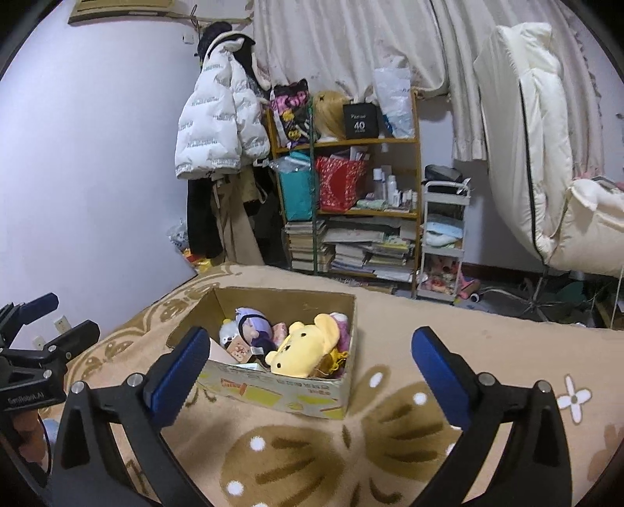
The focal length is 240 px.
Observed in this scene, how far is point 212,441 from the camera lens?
24.0 centimetres

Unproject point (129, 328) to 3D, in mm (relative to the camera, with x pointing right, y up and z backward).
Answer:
(-470, -182, -473)

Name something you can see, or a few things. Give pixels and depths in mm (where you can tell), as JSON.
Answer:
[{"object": "box", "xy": [281, 392], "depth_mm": 249}, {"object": "yellow plush", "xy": [306, 349], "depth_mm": 262}, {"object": "white cart", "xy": [443, 242], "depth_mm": 902}, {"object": "draped white quilt", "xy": [538, 148]}]

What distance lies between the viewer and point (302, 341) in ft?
0.881

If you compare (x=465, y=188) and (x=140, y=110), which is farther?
(x=140, y=110)

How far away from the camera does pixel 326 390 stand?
0.741ft

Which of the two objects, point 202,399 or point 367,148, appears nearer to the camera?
point 202,399

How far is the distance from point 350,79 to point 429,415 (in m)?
1.317

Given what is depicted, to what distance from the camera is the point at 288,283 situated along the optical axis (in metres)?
0.603

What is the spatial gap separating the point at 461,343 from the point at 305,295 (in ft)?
0.940

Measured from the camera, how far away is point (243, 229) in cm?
124.8

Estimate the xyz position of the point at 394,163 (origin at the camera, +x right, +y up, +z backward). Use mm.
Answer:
(435, 491, -1129)

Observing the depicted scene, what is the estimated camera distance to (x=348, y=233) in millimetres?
1172

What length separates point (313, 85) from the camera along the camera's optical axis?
1.019 m

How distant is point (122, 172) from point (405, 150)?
1.493 metres

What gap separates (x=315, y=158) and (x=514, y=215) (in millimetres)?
849

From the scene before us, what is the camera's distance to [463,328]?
374 mm

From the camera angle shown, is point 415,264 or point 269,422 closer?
point 269,422
